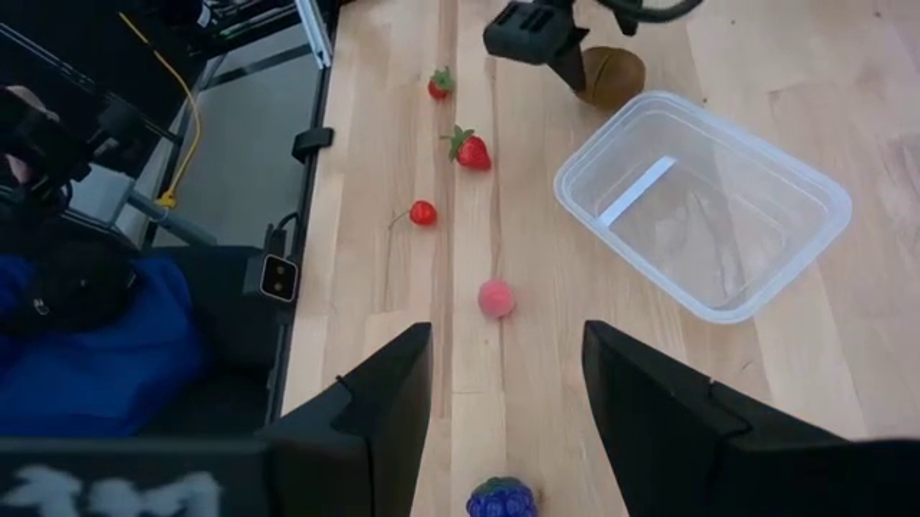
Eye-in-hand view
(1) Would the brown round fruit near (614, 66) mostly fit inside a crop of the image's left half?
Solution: No
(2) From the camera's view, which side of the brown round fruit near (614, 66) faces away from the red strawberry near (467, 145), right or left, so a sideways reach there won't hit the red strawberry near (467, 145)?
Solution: Right
